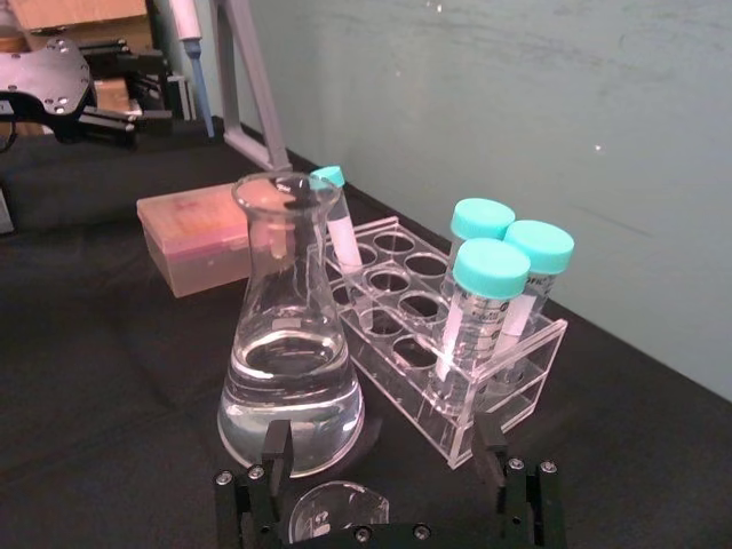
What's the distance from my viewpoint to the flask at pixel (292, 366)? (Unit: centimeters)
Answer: 21.6 cm.
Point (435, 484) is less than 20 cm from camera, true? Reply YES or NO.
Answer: NO.
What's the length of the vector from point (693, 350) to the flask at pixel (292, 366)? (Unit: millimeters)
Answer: 587 mm.
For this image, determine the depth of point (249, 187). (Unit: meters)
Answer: 0.192 m.
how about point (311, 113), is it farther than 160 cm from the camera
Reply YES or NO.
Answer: NO.
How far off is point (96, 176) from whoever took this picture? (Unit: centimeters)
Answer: 55.1 cm.
